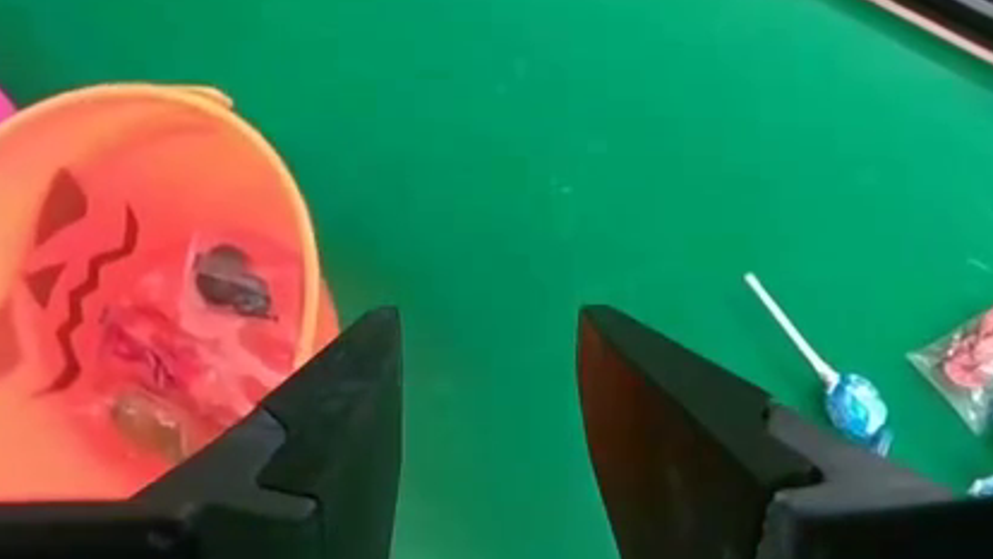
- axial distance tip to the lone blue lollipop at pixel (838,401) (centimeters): 16.9
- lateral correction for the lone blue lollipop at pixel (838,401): right
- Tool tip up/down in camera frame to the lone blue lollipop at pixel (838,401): down
